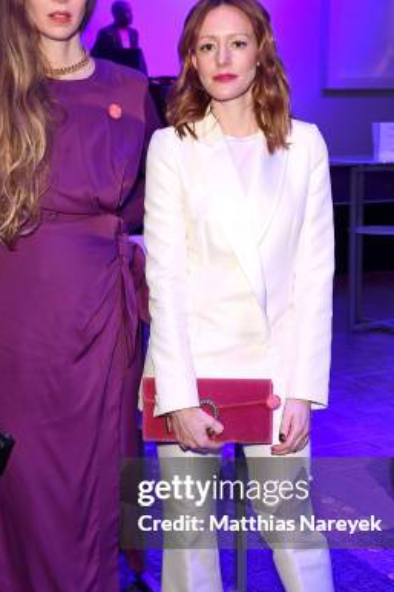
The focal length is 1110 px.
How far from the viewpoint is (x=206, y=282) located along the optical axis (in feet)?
6.72

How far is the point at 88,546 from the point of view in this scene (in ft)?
6.99

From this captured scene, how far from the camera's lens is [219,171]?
2.03 meters

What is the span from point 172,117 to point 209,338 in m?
0.42

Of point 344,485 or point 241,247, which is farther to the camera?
point 344,485

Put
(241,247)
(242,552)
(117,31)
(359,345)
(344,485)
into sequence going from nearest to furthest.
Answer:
(241,247) < (242,552) < (344,485) < (359,345) < (117,31)

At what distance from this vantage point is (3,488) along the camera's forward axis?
83.5 inches

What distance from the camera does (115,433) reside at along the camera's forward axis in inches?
84.5

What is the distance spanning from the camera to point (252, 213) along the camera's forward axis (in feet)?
6.65

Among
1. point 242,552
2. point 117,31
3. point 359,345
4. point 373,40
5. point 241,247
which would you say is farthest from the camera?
point 373,40

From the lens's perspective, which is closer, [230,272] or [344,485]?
[230,272]

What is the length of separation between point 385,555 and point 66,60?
1.76 m

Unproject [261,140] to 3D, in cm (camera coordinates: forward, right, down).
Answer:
(207, 12, -29)

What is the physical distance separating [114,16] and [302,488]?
687 centimetres

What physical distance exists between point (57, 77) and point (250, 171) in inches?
15.8

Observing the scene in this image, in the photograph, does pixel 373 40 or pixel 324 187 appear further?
pixel 373 40

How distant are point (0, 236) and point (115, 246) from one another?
0.78 ft

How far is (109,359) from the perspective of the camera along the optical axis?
2.12 meters

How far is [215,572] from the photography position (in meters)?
2.15

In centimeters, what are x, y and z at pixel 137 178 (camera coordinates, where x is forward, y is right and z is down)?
(223, -12, -23)

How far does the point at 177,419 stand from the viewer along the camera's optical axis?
79.8 inches

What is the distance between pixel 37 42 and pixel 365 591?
5.49 ft

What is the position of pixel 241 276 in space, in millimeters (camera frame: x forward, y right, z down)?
(2033, 81, -35)
